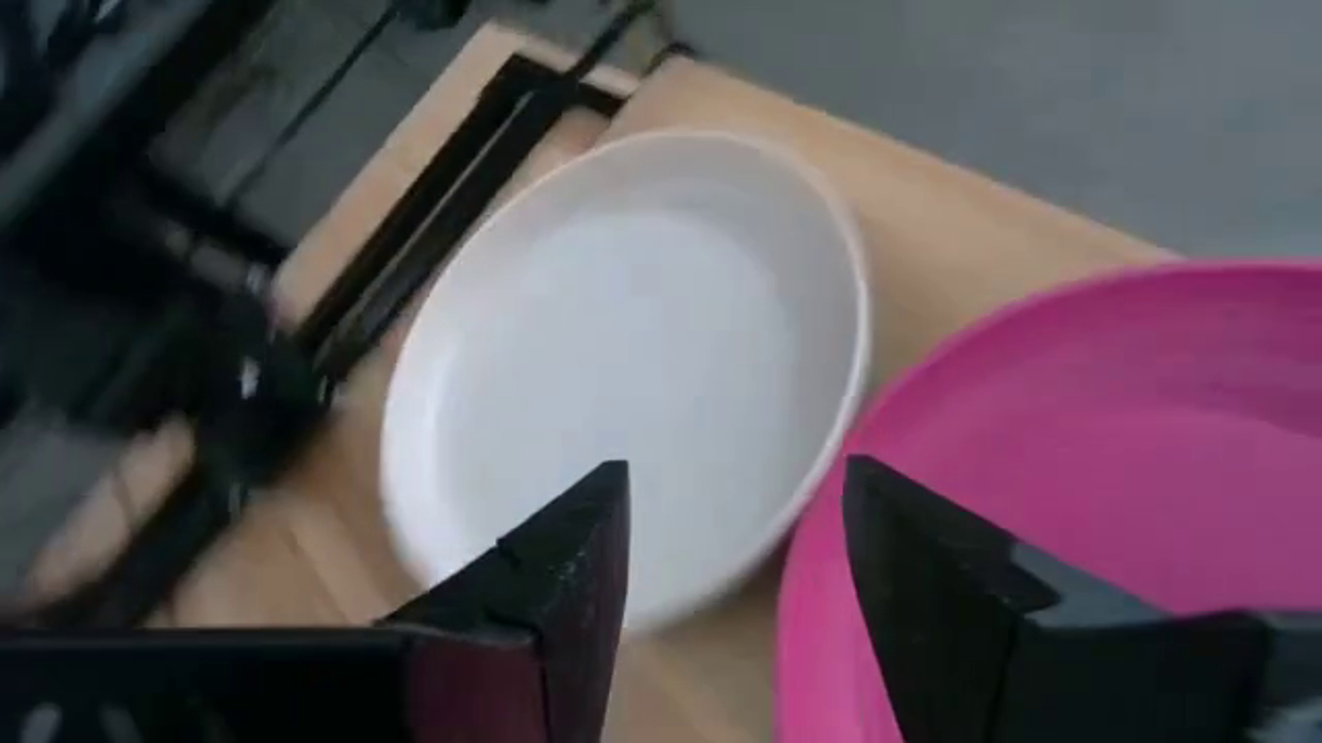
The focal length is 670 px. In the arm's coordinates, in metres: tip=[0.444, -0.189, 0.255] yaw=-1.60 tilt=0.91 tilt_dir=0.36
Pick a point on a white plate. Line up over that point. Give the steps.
White plate: pixel (641, 331)
Where the gripper would land: (871, 578)
Offset right in the image: about -0.074 m
Offset up in the image: about 0.097 m
Image right, in the arm's axes = (cos(yaw), sin(yaw)) = (cos(-1.60), sin(-1.60)) = (-0.029, -1.000)
Image up, in the arm's axes = (-sin(yaw), cos(yaw)) = (1.000, -0.029)
Move = offset right * image right + offset up * image up = -0.074 * (-0.029, -1.000) + 0.097 * (1.000, -0.029) = (0.099, 0.071) m
Goal = tip + move = (0.444, -0.189) + (0.099, 0.071) = (0.543, -0.118) m
Length of the move = sqrt(0.099^2 + 0.071^2) = 0.122 m
Lined up before moving (within 0.02 m)? 0.122 >= 0.02, so no
